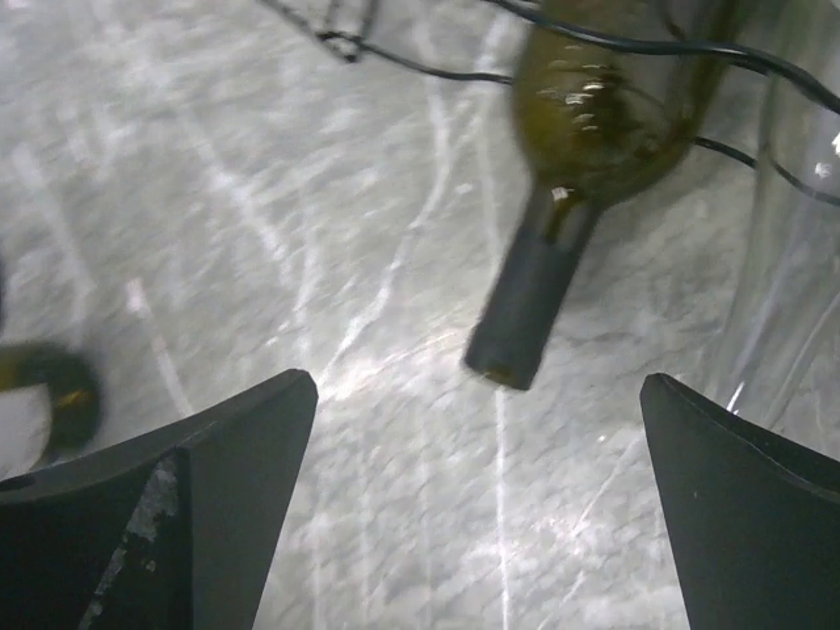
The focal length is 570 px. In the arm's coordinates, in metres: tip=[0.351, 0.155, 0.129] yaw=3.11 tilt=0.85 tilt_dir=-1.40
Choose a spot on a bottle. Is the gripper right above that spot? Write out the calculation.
Bottle: at (16, 393)
Going straight down, the gripper lands at: (522, 355)
Error right in the image ≈ -0.262 m
Error up in the image ≈ -0.026 m
Image right, in the arm's axes = (cos(yaw), sin(yaw)) = (cos(3.11), sin(3.11)) = (-1.000, 0.032)
Image up, in the arm's axes = (-sin(yaw), cos(yaw)) = (-0.032, -1.000)
Move = error right · image right + error up · image up = -0.262 · (-1.000, 0.032) + (-0.026) · (-0.032, -1.000) = (0.263, 0.018) m
Target = tip + move = (0.351, 0.155) + (0.263, 0.018) = (0.614, 0.173) m
Distance to move = √(0.263² + 0.018²) = 0.264 m
Lined up (within 0.02 m)? 0.264 ≥ 0.02, so no
